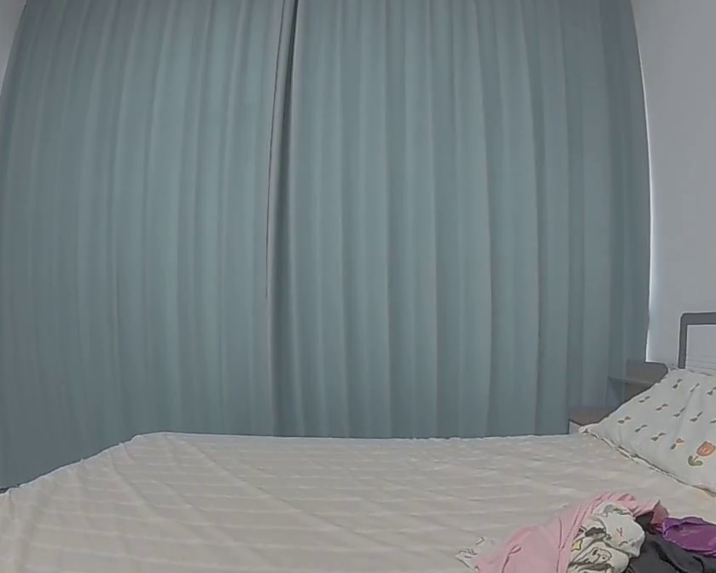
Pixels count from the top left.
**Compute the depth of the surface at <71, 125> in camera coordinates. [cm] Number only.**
211.6

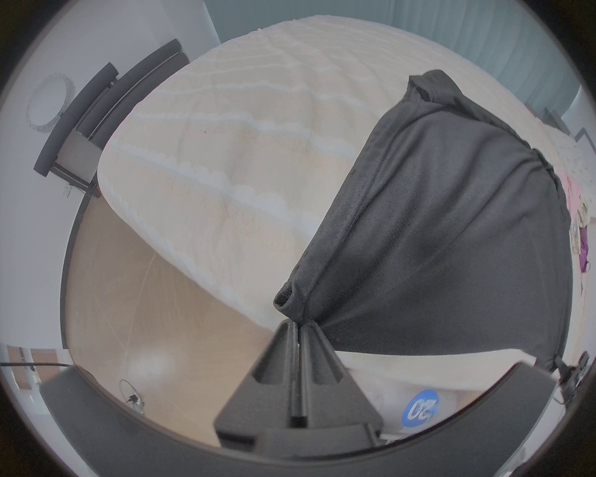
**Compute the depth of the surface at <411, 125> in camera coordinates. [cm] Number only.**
11.3

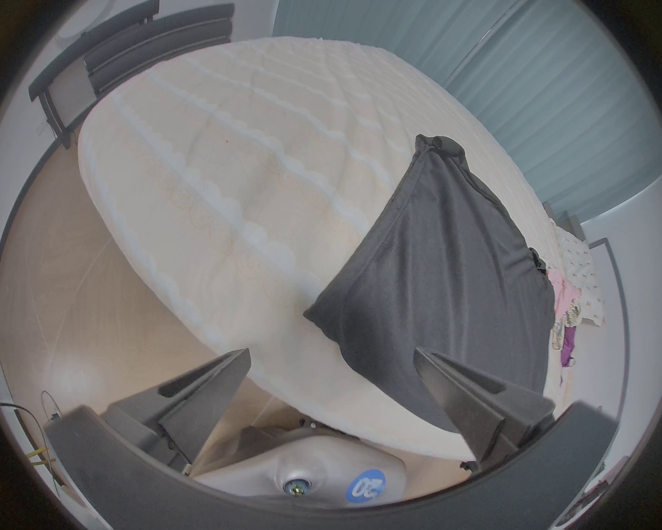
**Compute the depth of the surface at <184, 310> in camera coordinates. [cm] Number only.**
10.7

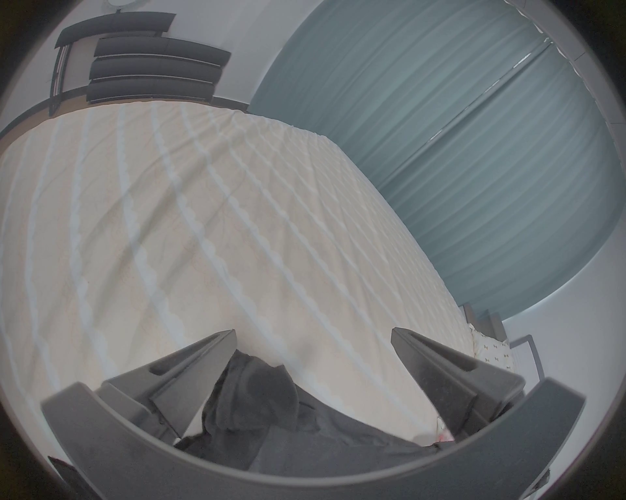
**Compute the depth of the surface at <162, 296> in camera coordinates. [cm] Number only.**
12.9

